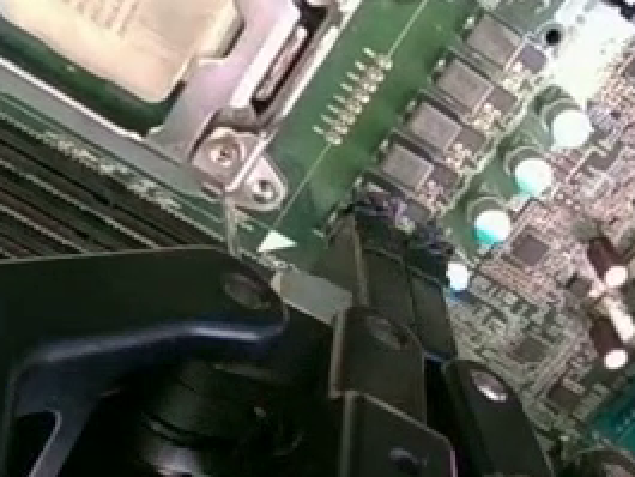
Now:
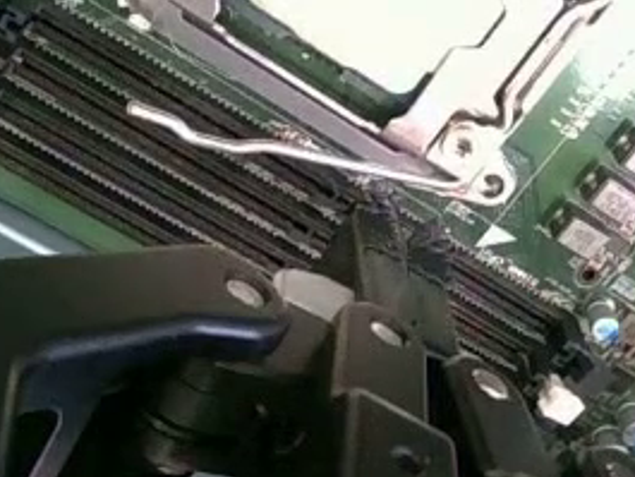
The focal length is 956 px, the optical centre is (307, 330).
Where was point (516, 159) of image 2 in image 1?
[283, 165]
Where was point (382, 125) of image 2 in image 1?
[143, 134]
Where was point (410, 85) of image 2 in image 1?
[164, 94]
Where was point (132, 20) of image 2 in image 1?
out of view
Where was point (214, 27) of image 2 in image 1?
out of view
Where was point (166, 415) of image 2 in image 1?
on the gripper
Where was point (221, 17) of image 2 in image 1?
out of view
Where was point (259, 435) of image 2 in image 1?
on the gripper
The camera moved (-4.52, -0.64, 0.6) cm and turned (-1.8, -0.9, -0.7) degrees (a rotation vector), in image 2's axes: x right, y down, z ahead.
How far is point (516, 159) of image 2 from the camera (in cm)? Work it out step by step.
Same point in image 1: (283, 165)
Lens distortion: small
Without the rotation = (283, 165) rotated by (1.8, 0.9, 0.7) degrees = (300, 134)
Shift in x = 300 - 516 = -216 px
Pixels from centre = 300 - 307 = -7 px
Depth = (focal length * move right - pixels from centre * move ahead) / shift = (956 * (-4.52) - (-7) * 0.6) / (-216) = (-4321.12 - (-4.2)) / (-216) = -4316.92 / (-216) = 20.0 cm
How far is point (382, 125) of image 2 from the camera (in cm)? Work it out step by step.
Same point in image 1: (143, 134)
Lens distortion: small
Without the rotation = (143, 134) rotated by (1.8, 0.9, 0.7) degrees = (160, 101)
Shift in x = 160 - 382 = -222 px
Pixels from centre = 160 - 307 = -147 px
Depth = (focal length * move right - pixels from centre * move ahead) / shift = (956 * (-4.52) - (-147) * 0.6) / (-222) = (-4321.12 - (-88.2)) / (-222) = -4232.92 / (-222) = 19.1 cm
